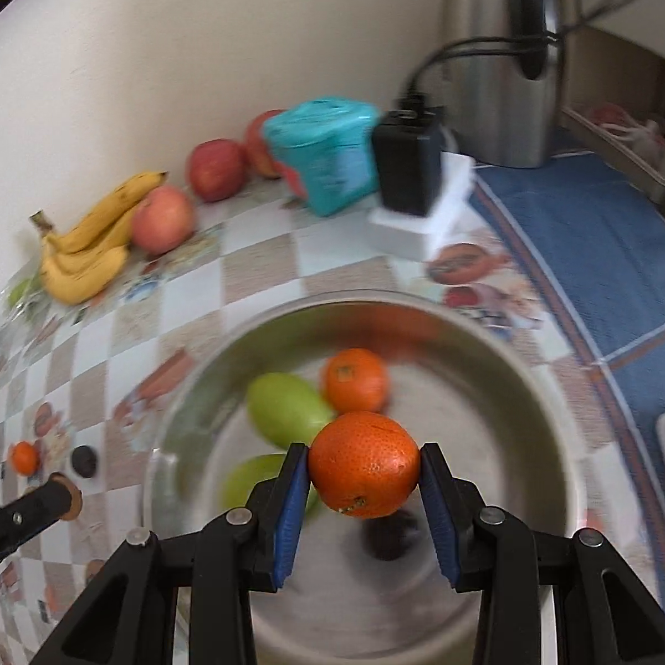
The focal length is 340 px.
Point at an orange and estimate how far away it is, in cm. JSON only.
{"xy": [363, 463], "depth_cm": 10.1}
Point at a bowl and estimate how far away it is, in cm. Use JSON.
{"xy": [357, 628], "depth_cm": 14.0}
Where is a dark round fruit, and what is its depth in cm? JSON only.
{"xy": [391, 536], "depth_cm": 14.2}
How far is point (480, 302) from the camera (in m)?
0.212
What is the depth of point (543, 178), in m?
0.261
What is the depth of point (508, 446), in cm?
16.2
